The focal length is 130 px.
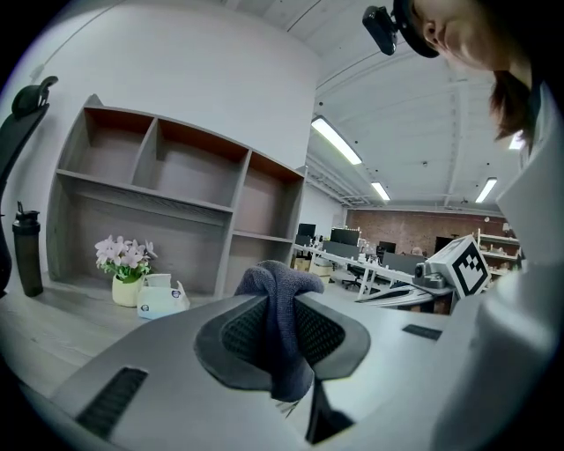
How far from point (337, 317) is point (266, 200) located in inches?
22.09

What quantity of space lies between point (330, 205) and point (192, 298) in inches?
191.50

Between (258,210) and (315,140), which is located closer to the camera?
(258,210)

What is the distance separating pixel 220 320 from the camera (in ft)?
0.201

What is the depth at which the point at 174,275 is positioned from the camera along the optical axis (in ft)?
1.298

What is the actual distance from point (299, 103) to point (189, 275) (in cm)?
108.5

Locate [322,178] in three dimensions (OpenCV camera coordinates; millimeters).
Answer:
(1308, -1468, 3796)

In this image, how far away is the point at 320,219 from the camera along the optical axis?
434.4cm

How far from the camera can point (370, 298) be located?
0.163 m

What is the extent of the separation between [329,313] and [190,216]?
493 millimetres

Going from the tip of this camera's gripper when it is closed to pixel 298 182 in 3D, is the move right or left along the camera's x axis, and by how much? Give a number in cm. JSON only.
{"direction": "right", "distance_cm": 7.6}

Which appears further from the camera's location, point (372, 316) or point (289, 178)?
point (289, 178)

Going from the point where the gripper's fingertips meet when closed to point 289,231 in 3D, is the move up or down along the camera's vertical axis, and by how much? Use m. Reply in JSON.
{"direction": "up", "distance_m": 0.034}

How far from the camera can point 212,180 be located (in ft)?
1.500

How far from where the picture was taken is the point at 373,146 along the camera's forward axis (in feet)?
6.416

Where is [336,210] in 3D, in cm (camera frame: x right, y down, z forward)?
(217.1, -63.0, 479.3)

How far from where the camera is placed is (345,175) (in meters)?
3.310

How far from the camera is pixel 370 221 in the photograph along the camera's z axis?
4339 millimetres

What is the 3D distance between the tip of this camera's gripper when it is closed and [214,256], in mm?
458

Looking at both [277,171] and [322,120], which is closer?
[277,171]

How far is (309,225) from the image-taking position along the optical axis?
3.446 metres

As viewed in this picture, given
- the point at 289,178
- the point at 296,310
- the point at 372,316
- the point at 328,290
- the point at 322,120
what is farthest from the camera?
the point at 328,290

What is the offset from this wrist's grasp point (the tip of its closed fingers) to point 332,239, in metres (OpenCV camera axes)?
(1.103, 0.206, 2.523)

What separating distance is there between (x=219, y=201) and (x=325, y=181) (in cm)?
400.5

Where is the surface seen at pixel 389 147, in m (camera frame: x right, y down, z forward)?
(2.018, -1.443, 1.788)

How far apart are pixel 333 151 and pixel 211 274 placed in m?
3.040

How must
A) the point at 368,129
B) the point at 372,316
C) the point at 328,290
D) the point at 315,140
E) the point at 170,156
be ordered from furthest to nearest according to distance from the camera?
the point at 328,290
the point at 315,140
the point at 368,129
the point at 170,156
the point at 372,316
